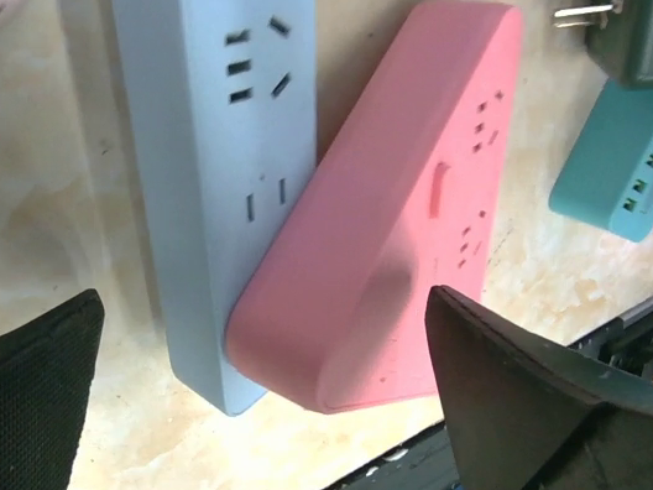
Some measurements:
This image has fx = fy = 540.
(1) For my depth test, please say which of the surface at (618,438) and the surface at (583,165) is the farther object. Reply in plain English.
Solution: Of the pair the surface at (618,438) and the surface at (583,165), the one farther out is the surface at (583,165).
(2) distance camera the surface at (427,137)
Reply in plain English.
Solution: Along the camera's viewing axis, the surface at (427,137) is 0.146 m out.
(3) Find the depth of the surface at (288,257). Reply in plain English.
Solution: The surface at (288,257) sits 0.142 m from the camera.
